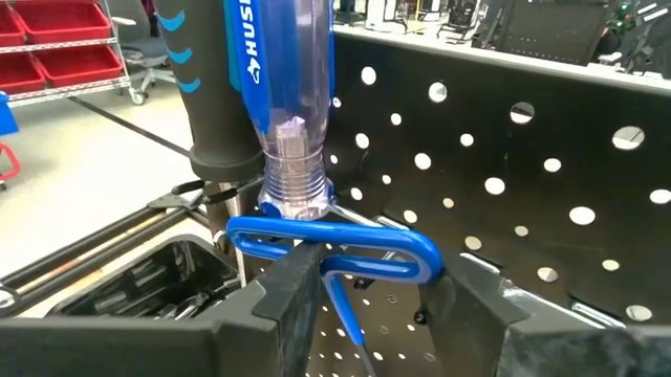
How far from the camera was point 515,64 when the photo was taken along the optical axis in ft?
0.396

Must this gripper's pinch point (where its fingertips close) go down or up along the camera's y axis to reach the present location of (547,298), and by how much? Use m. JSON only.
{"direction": "down", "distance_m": 0.031}

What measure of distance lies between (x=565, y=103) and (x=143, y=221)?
0.654 m

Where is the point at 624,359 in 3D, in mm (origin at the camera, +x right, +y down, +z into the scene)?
(32, 19, 38)

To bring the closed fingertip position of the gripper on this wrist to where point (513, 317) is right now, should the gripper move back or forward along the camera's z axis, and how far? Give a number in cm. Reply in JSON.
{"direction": "back", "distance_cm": 5.1}

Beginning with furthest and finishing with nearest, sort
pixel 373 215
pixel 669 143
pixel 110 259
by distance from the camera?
pixel 110 259, pixel 373 215, pixel 669 143

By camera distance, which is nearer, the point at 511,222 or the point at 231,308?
the point at 231,308

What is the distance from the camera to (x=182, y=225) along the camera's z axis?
0.604m

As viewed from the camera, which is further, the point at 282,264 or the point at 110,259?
the point at 110,259

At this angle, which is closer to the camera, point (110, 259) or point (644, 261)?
point (644, 261)

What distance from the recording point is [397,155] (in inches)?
6.67

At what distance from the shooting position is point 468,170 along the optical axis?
150 mm

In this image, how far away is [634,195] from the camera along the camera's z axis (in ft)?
0.383

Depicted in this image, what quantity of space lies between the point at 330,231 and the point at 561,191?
98 millimetres

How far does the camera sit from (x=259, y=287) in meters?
0.068

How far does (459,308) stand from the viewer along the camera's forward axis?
0.075 meters

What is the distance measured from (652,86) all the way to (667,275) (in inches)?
2.72

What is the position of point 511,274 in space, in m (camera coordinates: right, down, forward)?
(0.082, 0.040, 0.159)

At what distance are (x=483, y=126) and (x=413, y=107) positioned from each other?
32 mm

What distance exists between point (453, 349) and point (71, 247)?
635 mm

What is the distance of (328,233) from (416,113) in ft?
0.283

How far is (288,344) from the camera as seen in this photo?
0.064m

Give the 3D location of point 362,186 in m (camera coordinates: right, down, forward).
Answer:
(0.015, -0.002, 0.194)

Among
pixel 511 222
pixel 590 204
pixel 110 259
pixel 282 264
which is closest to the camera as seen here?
pixel 282 264

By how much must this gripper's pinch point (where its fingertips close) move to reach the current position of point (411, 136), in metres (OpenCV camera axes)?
(0.025, -0.044, 0.050)

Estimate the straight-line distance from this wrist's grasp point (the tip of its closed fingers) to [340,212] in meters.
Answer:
0.102

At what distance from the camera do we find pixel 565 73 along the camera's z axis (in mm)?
113
